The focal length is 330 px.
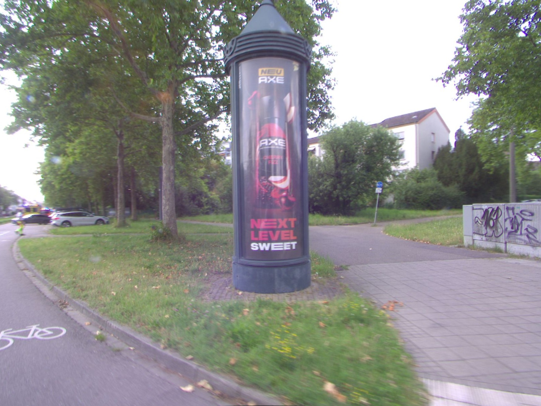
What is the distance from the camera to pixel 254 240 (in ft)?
19.3

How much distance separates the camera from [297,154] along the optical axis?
598 cm

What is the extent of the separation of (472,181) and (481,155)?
3.54m

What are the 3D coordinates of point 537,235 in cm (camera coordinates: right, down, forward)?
(704, 83, 892)

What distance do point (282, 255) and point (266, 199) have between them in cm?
98

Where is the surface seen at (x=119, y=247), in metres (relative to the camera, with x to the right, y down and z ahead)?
(-5.08, 1.45, 11.01)

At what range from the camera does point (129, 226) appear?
21.4 metres

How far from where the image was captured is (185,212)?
39.4 meters

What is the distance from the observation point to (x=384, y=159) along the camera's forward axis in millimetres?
30949

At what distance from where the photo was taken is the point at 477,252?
10.3 meters

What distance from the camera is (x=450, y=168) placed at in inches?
1860

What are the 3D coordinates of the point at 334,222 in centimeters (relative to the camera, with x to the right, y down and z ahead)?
(458, 133, 2399)

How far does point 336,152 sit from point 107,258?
74.2ft

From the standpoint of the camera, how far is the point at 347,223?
24.1 metres

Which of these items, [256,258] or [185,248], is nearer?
[256,258]

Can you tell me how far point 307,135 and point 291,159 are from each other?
0.62 meters

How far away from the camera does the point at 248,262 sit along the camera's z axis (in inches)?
229

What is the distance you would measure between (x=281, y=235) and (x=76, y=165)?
1159 inches

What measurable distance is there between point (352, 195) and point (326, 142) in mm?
4678

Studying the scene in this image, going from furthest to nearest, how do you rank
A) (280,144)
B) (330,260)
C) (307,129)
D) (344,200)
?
(344,200) > (330,260) > (307,129) > (280,144)

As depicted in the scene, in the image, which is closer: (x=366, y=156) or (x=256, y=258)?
(x=256, y=258)

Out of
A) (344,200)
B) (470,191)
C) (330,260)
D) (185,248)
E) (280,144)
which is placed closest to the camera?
(280,144)

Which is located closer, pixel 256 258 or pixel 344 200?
pixel 256 258
